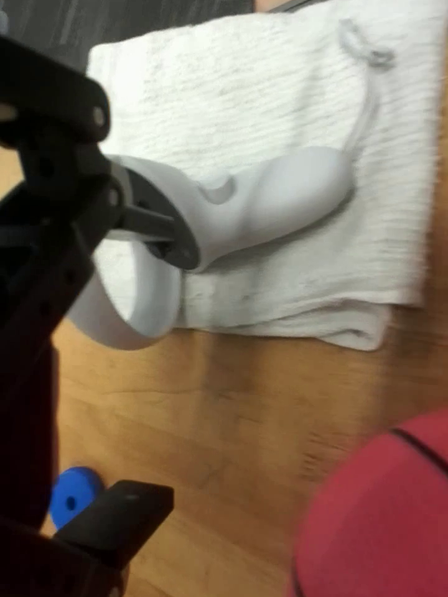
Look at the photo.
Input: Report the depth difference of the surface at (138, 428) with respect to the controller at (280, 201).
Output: That's about 60 millimetres.
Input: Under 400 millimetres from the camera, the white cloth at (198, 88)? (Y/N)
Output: Y.
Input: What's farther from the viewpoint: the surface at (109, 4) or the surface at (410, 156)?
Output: The surface at (109, 4) sits farther back.
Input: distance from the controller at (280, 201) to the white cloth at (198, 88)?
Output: I get 109 millimetres.
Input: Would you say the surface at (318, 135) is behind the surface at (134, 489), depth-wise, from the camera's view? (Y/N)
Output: Y.
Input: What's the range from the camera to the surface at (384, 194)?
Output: It's about 198 millimetres away.
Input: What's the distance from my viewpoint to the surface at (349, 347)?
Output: Somewhere near 207 millimetres.
